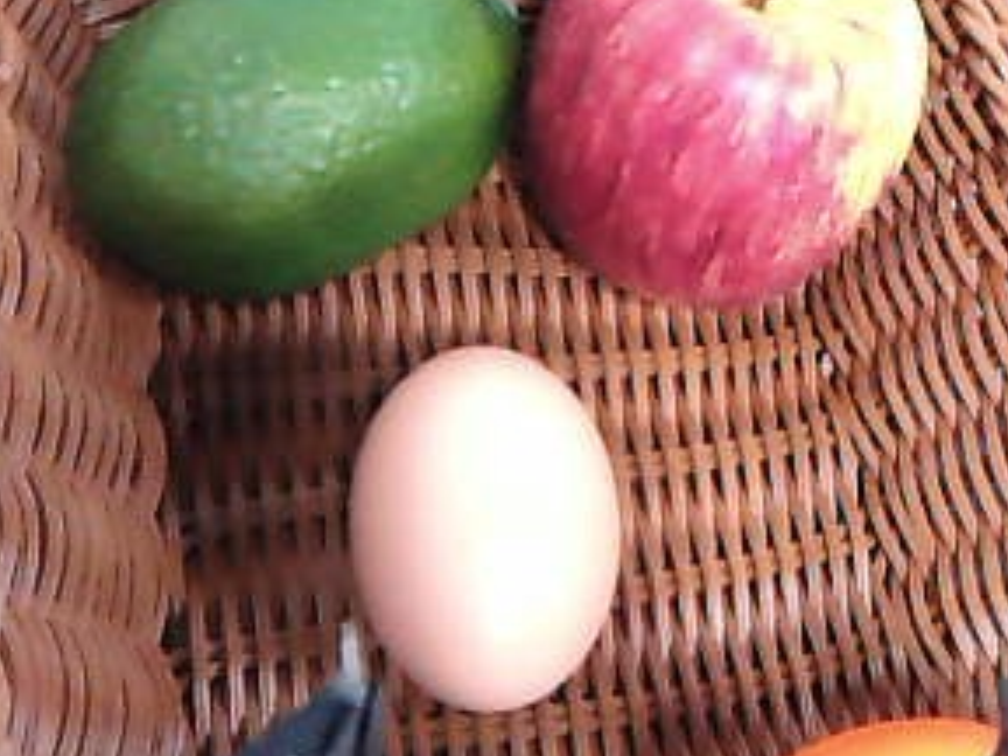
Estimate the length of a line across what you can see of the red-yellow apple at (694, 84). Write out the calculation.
True size ≈ 6.7 cm
Edge pixels: (540, 33), (905, 155)
Size in the image = √((905 − 540)² + (155 − 33)²) = 385 px
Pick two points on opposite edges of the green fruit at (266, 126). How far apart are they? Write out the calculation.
True size ≈ 8.0 cm
Edge pixels: (84, 218), (506, 7)
Size in the image = √((506 − 84)² + (218 − 7)²) = 472 px
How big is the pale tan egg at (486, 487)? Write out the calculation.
True size ≈ 5.8 cm
Edge pixels: (486, 348), (486, 708)
Size in the image = 708 − 348 = 360 px
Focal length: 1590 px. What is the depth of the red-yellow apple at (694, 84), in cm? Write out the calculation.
Depth = focal length × true size ÷ size in the image = 1590 × 6.7 ÷ 385 = 27.7 cm
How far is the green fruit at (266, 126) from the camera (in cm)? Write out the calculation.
Depth = focal length × true size ÷ size in the image = 1590 × 8.0 ÷ 472 = 26.9 cm
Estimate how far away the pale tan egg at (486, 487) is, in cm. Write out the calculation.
Depth = focal length × true size ÷ size in the image = 1590 × 5.8 ÷ 360 = 25.6 cm
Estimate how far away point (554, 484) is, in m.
0.250
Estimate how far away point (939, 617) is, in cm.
29.4
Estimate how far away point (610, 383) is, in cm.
30.5
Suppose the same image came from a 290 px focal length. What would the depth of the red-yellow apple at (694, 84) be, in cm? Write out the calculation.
Depth = focal length × true size ÷ size in the image = 290 × 6.7 ÷ 385 = 5.0 cm
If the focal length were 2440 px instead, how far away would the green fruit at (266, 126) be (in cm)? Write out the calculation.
Depth = focal length × true size ÷ size in the image = 2440 × 8.0 ÷ 472 = 41.4 cm
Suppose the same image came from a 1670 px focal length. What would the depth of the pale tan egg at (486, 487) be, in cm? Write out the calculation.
Depth = focal length × true size ÷ size in the image = 1670 × 5.8 ÷ 360 = 26.9 cm
